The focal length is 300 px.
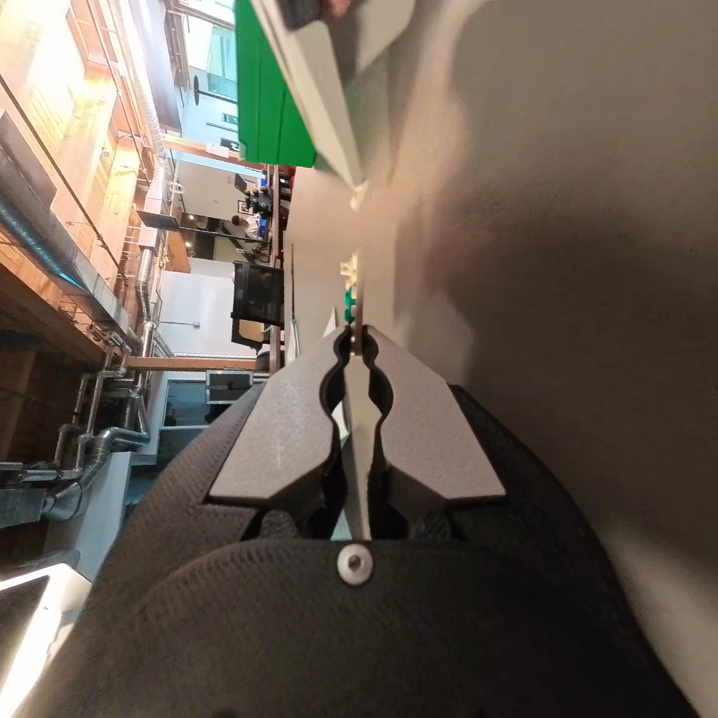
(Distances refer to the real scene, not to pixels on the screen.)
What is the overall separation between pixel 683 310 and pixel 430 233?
0.335ft

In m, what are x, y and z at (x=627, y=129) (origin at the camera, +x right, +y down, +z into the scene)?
(0.061, -0.052, 0.068)

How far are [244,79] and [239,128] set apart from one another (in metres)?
0.055

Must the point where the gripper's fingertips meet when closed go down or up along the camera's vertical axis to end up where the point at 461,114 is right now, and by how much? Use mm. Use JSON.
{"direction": "up", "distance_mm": 86}

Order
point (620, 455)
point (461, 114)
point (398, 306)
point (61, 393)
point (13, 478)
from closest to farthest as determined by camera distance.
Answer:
point (620, 455), point (461, 114), point (398, 306), point (13, 478), point (61, 393)

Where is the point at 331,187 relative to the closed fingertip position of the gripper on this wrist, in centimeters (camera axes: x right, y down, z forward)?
(-3.1, -17.7, 18.6)

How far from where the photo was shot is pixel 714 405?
54mm

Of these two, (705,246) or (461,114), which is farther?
(461,114)

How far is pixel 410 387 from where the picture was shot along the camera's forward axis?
0.095m

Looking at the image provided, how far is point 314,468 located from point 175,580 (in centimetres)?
3.1

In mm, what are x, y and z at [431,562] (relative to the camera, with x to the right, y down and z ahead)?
(12, 34, 51)

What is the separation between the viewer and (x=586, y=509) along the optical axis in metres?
0.073

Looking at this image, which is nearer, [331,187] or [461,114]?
[461,114]

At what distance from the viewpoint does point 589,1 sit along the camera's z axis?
0.077m

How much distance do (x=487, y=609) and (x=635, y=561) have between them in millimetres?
44

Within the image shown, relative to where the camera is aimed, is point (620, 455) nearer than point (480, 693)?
No

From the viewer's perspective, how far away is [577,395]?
76mm

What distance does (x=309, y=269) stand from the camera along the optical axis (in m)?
0.451

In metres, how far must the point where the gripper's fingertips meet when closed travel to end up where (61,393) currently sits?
5.626

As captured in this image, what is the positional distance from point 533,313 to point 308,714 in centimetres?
9.6

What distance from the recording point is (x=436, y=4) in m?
0.146

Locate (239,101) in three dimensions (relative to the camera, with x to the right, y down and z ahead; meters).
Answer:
(-0.136, -0.294, 0.343)

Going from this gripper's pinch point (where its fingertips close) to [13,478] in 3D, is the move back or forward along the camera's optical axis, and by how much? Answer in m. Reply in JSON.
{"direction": "forward", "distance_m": 2.834}

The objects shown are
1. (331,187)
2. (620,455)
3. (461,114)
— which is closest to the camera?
(620,455)

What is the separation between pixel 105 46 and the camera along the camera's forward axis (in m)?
4.553

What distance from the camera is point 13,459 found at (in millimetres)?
3282

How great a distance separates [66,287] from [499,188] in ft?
15.042
